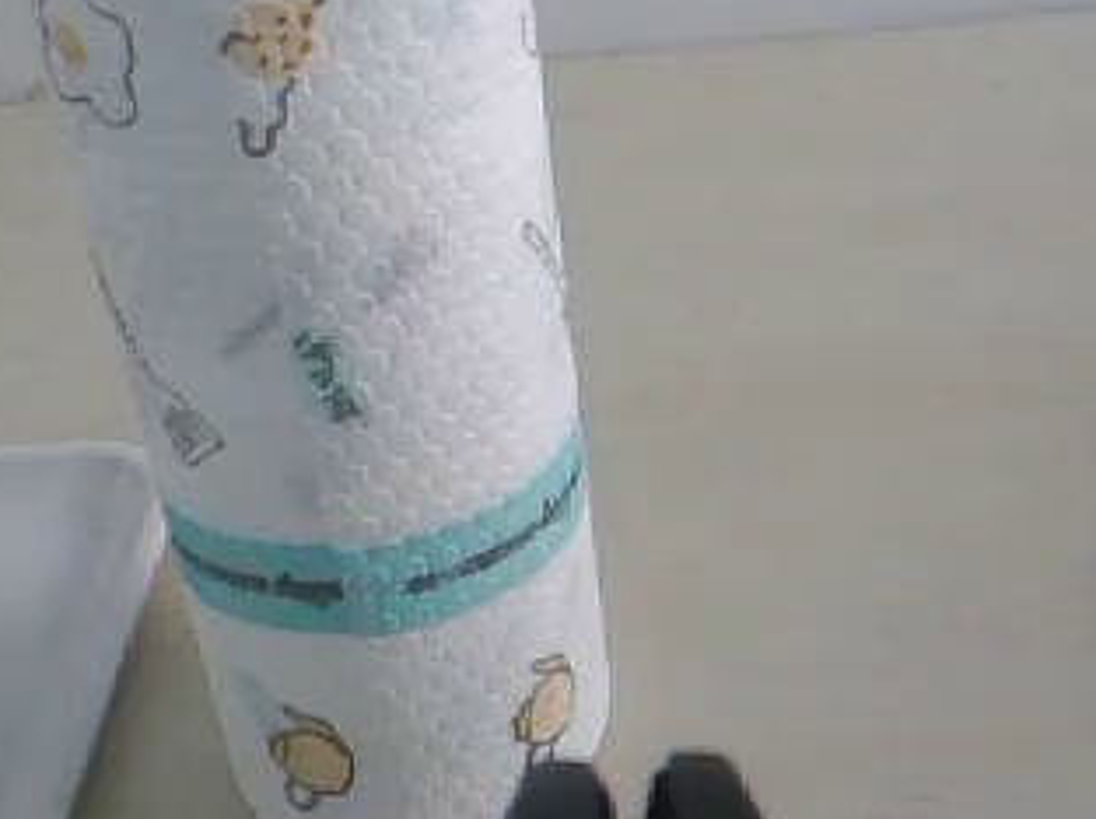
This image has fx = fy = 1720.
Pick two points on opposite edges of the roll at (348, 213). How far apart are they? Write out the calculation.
Real span ≈ 7.6 cm
Endpoints: (101, 280), (547, 160)
Span in pixels = √((547 − 101)² + (280 − 160)²) = 462 px
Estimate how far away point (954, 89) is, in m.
0.63
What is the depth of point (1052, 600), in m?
0.40
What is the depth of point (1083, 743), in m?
0.36
